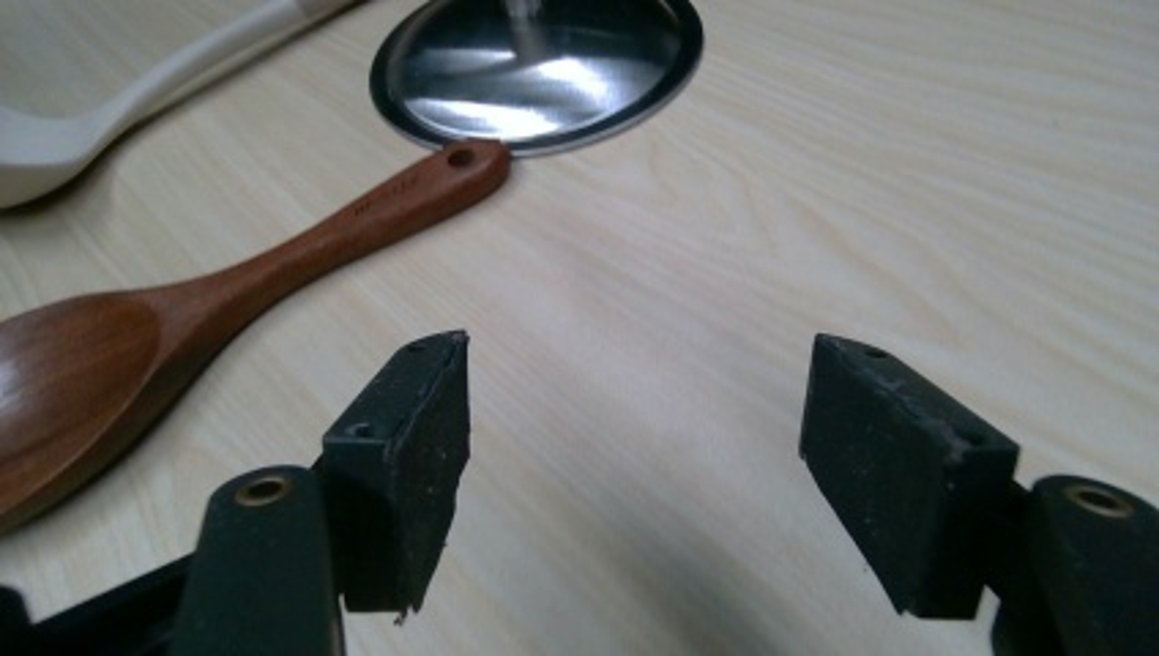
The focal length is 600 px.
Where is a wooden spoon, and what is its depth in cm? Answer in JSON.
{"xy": [107, 353], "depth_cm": 17.6}
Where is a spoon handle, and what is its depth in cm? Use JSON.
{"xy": [206, 307], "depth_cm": 18.0}
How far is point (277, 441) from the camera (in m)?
0.168
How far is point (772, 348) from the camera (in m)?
0.168
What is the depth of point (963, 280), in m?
0.174
